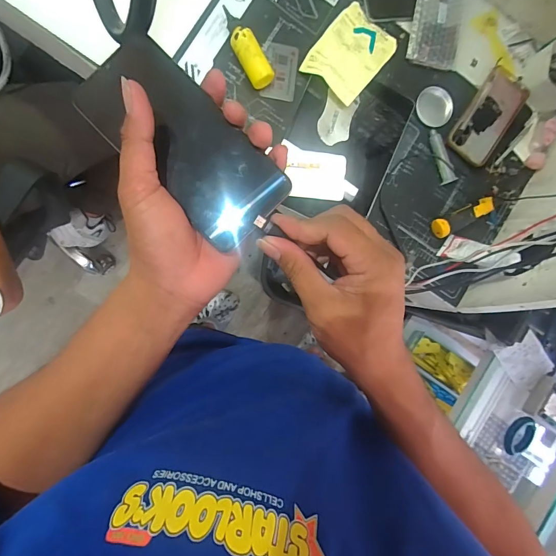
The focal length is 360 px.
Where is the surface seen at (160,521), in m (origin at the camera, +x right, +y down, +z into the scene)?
(-0.049, 0.101, 0.150)

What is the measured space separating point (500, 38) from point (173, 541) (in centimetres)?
84.4

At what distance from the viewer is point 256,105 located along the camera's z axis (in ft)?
1.869

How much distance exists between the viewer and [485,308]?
56.7cm

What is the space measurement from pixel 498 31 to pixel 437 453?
726 millimetres

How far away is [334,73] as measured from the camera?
571 millimetres

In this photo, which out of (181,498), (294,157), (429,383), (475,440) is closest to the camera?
(181,498)

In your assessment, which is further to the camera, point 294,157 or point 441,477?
point 294,157

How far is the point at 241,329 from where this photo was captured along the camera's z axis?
1322 millimetres

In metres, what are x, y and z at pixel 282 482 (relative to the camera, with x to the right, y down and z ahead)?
(0.002, 0.102, 0.180)

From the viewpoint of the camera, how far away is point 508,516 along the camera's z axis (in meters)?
0.296

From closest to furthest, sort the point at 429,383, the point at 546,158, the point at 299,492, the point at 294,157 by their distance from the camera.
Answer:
the point at 299,492 → the point at 294,157 → the point at 546,158 → the point at 429,383

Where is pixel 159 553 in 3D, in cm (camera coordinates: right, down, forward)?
(-4.6, 10.7, 14.0)

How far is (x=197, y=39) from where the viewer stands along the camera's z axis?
1.810 ft

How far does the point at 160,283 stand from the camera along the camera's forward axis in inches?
9.84

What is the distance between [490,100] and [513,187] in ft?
0.514

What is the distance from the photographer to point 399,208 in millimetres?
606

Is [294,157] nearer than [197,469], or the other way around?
[197,469]

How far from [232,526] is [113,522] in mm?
49

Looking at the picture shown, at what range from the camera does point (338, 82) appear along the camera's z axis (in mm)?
571

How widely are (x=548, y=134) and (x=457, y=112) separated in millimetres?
169
